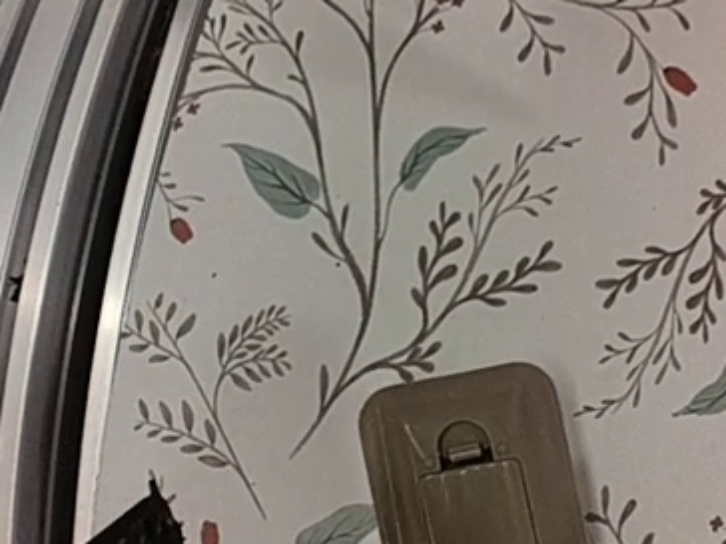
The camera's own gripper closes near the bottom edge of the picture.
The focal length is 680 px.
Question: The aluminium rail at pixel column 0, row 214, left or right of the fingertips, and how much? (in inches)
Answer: Should be 6.0 inches left.

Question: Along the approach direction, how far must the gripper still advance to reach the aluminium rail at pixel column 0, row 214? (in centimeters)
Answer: Approx. 10.5 centimeters.

